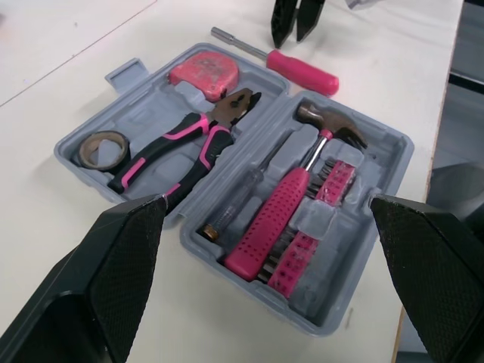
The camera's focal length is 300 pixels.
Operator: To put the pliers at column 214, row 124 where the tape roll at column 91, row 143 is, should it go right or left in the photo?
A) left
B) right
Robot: A) left
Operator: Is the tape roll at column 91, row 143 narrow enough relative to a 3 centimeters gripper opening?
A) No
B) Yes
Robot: A) No
